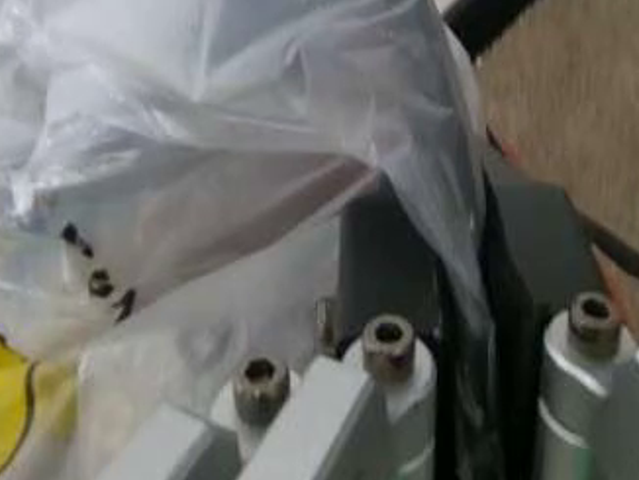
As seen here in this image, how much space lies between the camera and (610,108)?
43.8 cm

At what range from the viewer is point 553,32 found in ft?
1.592

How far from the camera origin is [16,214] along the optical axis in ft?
0.536

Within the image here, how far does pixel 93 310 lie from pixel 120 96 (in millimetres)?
39

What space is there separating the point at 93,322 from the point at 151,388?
0.023 m

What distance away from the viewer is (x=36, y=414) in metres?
0.149

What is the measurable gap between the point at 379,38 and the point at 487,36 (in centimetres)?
43.4

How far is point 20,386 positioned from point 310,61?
0.090 metres

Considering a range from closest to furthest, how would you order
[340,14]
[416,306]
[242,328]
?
1. [416,306]
2. [340,14]
3. [242,328]

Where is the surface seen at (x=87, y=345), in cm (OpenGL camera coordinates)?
(-5.3, -1.8, -15.3)

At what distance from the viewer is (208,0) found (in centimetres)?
12.9

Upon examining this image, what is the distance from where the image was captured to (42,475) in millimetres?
147

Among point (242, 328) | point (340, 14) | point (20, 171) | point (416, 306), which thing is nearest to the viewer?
point (416, 306)

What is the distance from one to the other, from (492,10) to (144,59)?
1.395 ft

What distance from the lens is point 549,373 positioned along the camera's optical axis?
3.30 inches

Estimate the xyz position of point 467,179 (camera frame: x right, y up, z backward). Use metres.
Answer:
(0.026, 0.008, -0.108)

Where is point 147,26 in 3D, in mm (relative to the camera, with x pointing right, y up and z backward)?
(-36, 34, -136)

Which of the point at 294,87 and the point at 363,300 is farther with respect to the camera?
the point at 294,87

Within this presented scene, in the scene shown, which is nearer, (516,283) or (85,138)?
(516,283)

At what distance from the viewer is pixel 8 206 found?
0.539 ft

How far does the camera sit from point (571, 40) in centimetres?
47.5

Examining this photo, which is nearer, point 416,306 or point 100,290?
point 416,306

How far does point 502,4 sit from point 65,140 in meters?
0.429
